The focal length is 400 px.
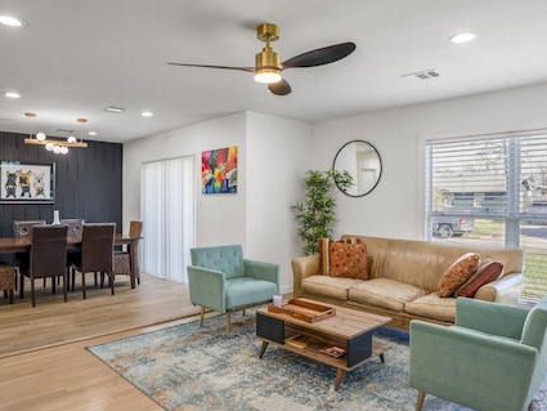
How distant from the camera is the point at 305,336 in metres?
3.33

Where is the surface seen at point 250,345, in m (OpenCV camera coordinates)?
(-0.22, 1.33, 3.70)

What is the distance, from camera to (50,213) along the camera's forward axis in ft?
24.1

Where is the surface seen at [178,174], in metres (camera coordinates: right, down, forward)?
(-1.64, -0.52, 6.71)

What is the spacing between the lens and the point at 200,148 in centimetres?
610

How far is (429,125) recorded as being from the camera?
4.93 m

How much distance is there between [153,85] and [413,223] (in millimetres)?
3475

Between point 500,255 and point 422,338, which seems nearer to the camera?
point 422,338

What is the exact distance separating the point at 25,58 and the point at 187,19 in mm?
1715

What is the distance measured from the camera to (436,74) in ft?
12.6

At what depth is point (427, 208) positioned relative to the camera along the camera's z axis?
4.97 metres

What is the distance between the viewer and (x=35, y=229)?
16.1ft

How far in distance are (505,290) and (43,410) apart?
143 inches

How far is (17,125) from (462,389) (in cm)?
702

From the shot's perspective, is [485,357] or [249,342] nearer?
[485,357]

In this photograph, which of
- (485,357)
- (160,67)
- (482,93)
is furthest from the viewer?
(482,93)

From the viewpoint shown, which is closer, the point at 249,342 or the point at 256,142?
the point at 249,342

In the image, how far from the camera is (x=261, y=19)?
2.69 m

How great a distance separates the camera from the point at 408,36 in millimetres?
3014

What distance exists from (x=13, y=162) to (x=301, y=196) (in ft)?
17.1

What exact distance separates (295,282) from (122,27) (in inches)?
124

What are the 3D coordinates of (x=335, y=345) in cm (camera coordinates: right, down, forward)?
(49, 112, 315)

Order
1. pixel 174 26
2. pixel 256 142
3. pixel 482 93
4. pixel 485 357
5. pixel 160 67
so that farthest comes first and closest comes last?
pixel 256 142 > pixel 482 93 > pixel 160 67 > pixel 174 26 > pixel 485 357
